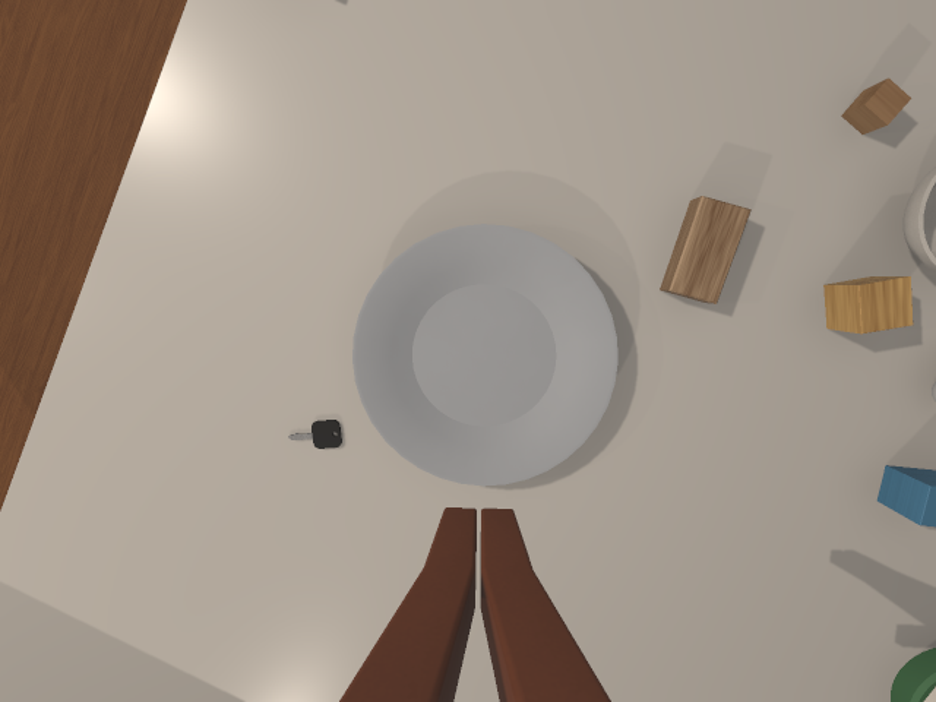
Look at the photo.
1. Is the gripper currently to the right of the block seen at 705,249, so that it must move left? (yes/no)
no
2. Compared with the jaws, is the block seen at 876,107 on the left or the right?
right
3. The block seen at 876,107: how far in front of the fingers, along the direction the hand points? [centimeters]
23.0cm
